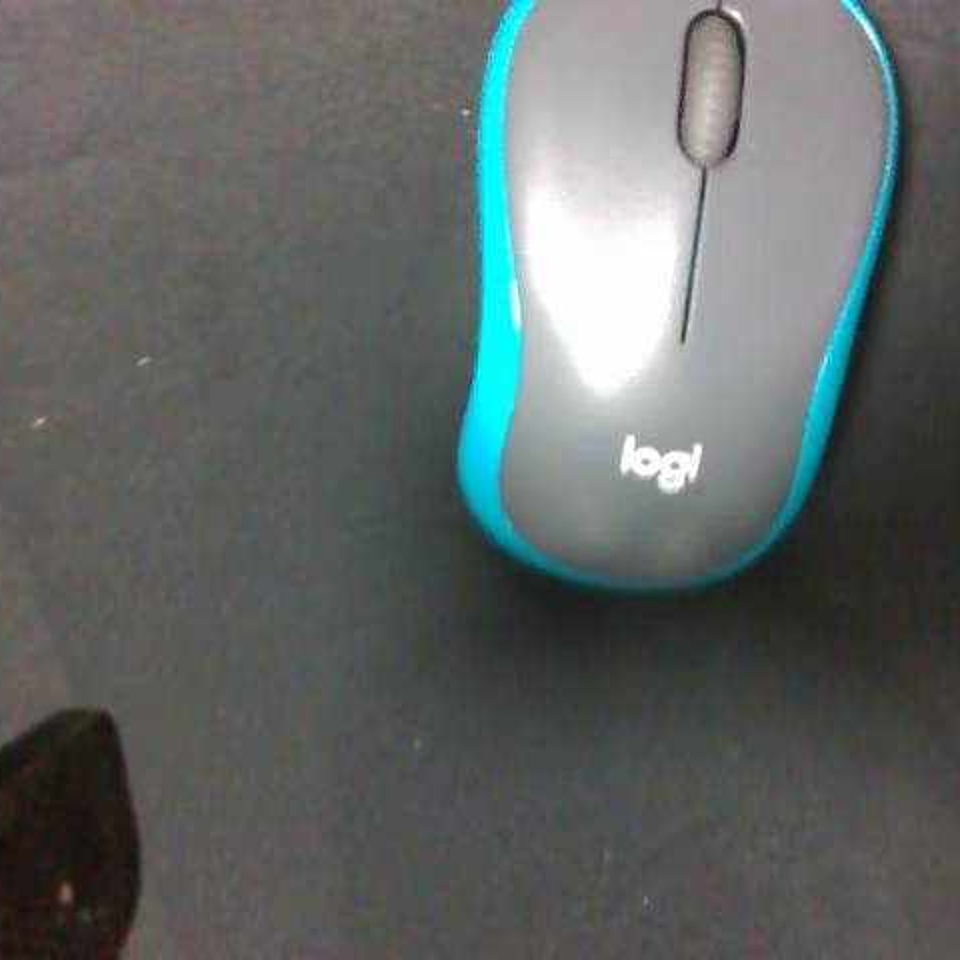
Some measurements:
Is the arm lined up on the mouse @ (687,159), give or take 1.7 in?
No.

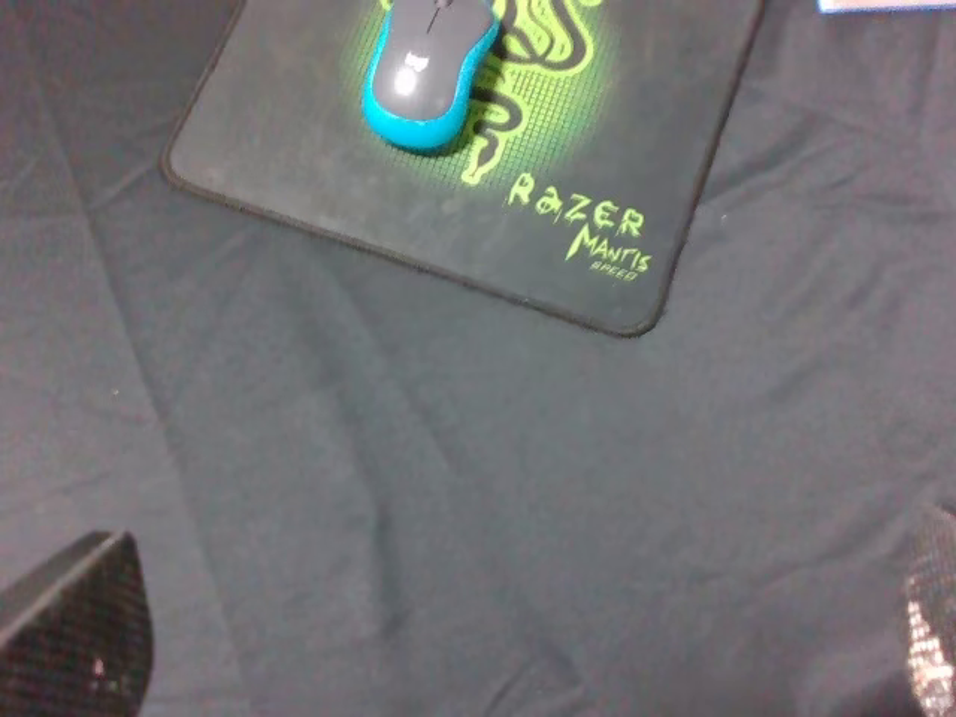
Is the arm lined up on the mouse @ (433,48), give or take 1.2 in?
No.

